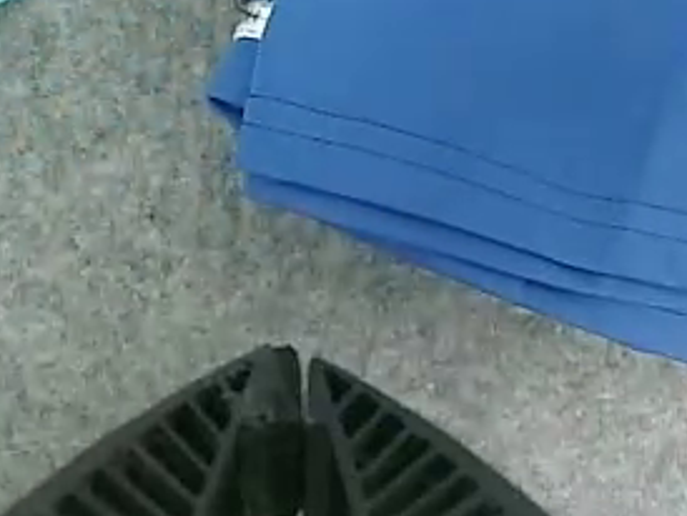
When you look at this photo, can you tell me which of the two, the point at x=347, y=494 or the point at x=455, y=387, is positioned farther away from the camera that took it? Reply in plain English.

The point at x=455, y=387.

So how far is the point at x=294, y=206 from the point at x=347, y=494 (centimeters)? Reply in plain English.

My estimate is 14 centimetres.

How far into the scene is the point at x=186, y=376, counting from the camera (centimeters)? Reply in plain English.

Maybe 28 centimetres.

